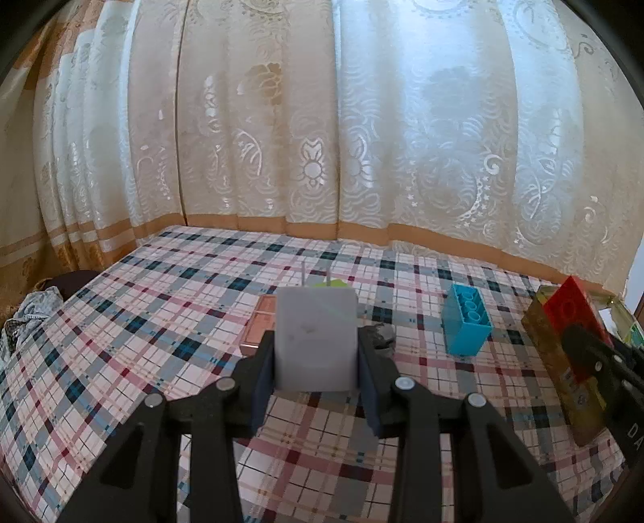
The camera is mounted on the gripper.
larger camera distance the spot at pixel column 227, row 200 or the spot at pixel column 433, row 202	the spot at pixel column 227, row 200
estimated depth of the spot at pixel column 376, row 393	0.074 m
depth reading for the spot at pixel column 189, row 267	0.318 m
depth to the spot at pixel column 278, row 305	0.107 m
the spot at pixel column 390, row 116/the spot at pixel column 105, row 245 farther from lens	the spot at pixel column 105, row 245
